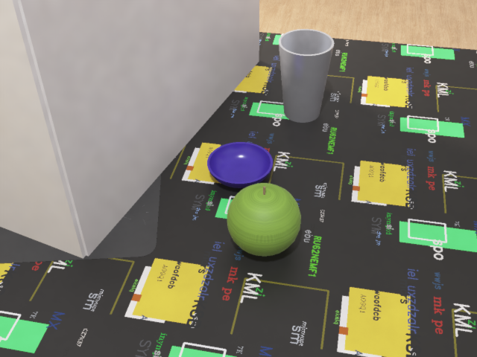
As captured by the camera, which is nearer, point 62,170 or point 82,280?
point 62,170

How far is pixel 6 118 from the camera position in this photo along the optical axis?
0.579 m

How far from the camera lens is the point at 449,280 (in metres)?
0.647

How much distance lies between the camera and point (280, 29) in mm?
2646

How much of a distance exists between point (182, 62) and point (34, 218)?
26.1cm

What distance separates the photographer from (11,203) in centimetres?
67.3

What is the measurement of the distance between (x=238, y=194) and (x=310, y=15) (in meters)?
2.235

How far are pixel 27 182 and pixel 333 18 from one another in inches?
90.56

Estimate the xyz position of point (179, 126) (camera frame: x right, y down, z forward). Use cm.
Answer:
(-7.7, -6.9, 79.9)

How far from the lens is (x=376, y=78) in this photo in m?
0.954

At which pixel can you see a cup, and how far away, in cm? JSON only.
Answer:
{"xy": [304, 72], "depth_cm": 80.4}

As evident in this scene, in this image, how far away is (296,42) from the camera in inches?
33.32

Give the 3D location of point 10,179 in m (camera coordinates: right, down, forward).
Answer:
(-0.242, 0.001, 0.644)

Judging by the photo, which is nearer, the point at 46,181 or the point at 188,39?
the point at 46,181

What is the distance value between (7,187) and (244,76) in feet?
1.426

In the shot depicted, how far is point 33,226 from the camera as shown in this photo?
2.239ft

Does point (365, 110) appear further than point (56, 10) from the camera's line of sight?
Yes

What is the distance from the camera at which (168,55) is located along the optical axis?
721 mm
